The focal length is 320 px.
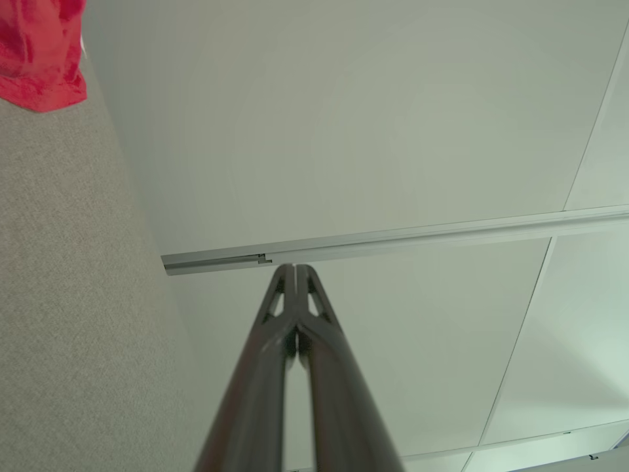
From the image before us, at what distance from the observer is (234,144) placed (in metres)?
0.561

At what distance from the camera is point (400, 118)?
1.819 feet

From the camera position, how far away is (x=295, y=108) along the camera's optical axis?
541 millimetres

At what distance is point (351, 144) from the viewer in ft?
1.853

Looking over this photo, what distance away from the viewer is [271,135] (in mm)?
555

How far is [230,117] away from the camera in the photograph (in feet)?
1.803

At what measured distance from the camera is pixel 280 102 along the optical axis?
54.4 cm

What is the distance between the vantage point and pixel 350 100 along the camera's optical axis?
534mm

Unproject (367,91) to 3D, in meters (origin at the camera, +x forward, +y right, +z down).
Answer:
(0.530, 0.087, -0.237)

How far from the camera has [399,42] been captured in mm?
497

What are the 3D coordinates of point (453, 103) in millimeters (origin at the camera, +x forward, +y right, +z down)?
(552, 236, -225)
